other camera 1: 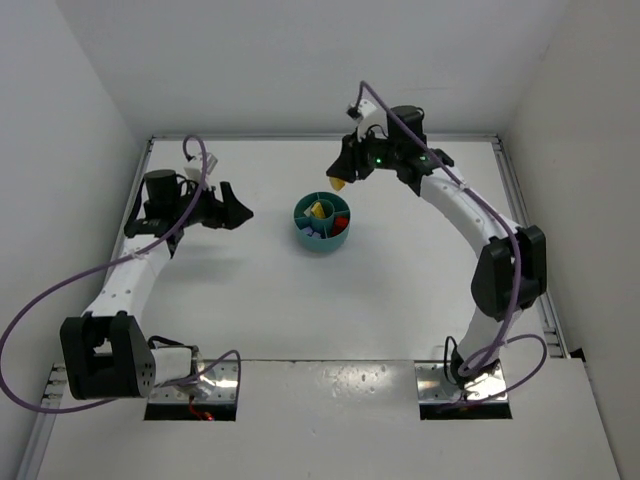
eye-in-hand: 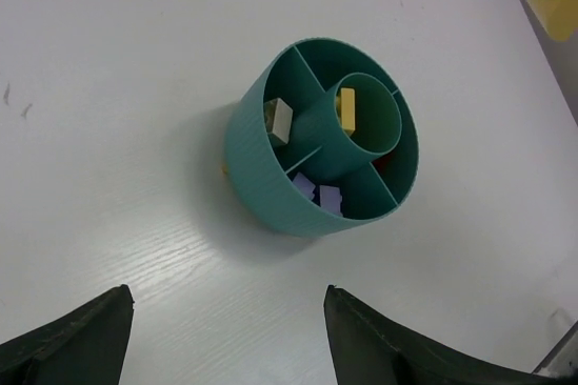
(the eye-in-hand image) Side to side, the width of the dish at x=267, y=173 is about 16.3 cm.
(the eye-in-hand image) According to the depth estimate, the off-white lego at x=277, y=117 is 31.7 cm from the camera.
